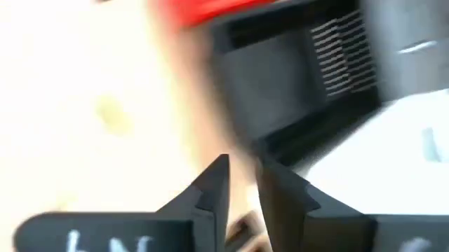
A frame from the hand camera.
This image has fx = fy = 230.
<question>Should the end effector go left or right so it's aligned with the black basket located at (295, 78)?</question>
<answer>Right</answer>
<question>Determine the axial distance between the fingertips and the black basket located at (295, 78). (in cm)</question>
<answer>30.8 centimeters</answer>
